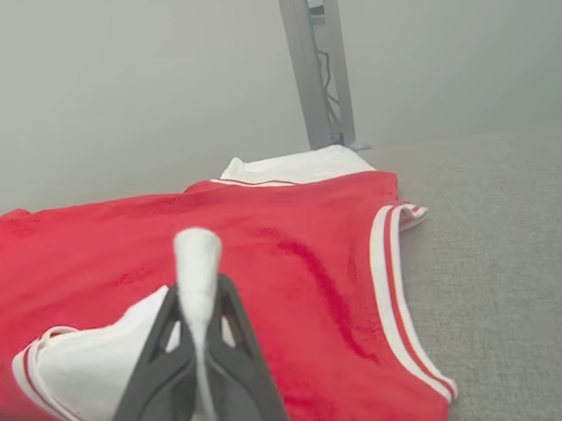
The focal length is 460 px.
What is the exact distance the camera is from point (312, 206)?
317mm

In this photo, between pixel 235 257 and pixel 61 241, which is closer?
pixel 235 257

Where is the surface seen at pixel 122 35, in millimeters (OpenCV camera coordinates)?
(-237, -262, 676)

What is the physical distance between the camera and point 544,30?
0.595m

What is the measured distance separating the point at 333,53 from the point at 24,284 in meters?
0.496

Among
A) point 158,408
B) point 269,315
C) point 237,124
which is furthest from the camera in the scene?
point 237,124

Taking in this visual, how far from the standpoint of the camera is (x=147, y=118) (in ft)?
2.429

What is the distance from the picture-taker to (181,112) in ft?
2.378

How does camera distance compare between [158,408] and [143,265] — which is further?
[143,265]

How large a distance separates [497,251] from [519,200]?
2.07 inches

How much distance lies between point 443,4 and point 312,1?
15.4 centimetres

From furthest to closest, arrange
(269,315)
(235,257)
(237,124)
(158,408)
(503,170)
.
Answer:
(237,124), (503,170), (235,257), (269,315), (158,408)

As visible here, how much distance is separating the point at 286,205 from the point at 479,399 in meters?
0.171

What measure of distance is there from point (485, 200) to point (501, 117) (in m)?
0.391

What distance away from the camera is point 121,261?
0.329 meters

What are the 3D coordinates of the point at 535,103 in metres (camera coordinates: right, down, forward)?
(0.306, -0.129, 0.636)

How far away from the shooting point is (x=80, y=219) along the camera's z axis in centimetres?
41.0

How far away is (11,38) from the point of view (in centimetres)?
70.4

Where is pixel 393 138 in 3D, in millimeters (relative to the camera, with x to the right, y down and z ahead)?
(152, -100, 698)

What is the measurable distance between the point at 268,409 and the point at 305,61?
636 mm

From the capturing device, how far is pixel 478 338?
0.221 meters

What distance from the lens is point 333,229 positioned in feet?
0.944

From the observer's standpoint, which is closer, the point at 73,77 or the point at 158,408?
the point at 158,408
